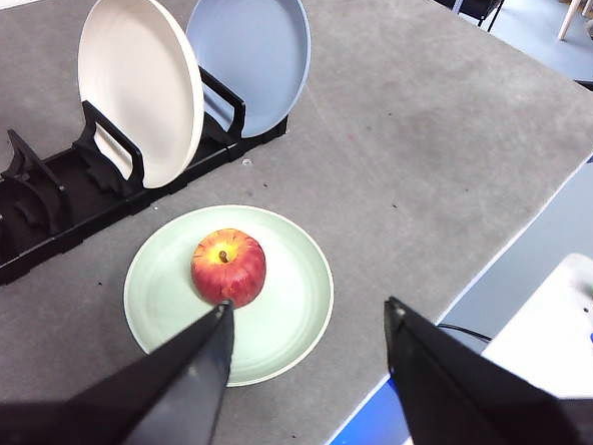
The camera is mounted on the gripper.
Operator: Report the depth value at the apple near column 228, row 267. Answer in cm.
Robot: ~42.2 centimeters
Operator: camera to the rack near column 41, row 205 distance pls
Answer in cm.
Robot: ~48.5 centimeters
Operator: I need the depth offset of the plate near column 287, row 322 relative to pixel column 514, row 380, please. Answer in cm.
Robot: ~36.7 centimeters
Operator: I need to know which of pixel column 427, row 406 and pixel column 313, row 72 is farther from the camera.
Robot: Pixel column 313, row 72
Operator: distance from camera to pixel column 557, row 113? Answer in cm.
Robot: ~74.3 centimeters
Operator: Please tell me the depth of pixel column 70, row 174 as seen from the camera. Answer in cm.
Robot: ~53.5 centimeters
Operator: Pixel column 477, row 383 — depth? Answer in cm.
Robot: ~8.3 centimeters
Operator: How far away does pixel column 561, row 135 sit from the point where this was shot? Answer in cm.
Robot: ~70.7 centimeters
